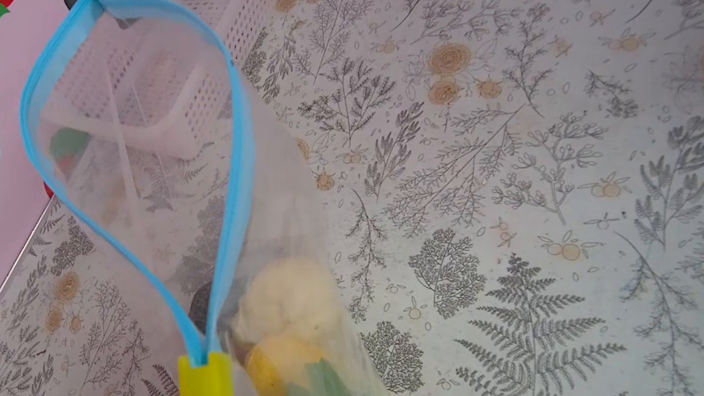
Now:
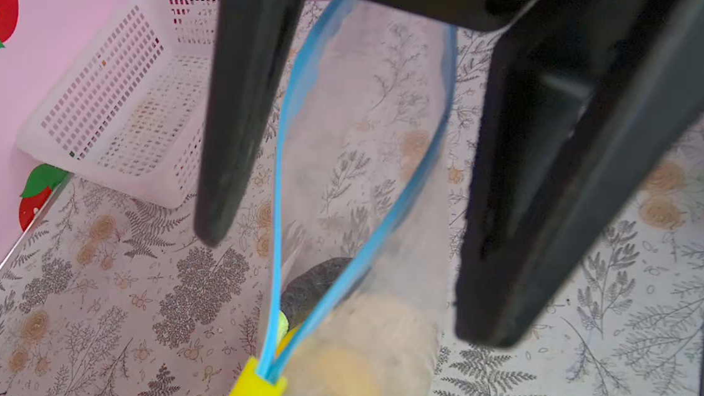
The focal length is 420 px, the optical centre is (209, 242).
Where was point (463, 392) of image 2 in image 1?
[501, 320]
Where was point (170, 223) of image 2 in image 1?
[188, 174]
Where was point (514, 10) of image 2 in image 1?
moved
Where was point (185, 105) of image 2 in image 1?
[197, 52]
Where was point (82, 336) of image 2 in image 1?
[111, 293]
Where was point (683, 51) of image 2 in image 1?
moved
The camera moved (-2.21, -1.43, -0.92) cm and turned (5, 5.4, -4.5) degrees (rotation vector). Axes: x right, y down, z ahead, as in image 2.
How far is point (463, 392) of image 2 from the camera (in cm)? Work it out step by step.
In image 1: (501, 320)
Lens distortion: small, but non-square pixels can throw off triangulation
Estimated depth ≈ 35.4 cm
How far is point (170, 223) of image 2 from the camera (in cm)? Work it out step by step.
In image 1: (188, 174)
Lens distortion: small
Corrected for the turn = (188, 174) rotated by (-5, -5.4, 4.5) degrees = (152, 208)
Disparity in x = 152 - 170 = -18 px
Pixels from centre = 152 - 209 = -57 px
Depth = (focal length × move right - pixels from centre × move ahead) / disparity = (420 × (-2.21) - (-57) × (-0.92)) / (-18) = (-928.2 - 52.44) / (-18) = -980.64 / (-18) = 54.5 cm
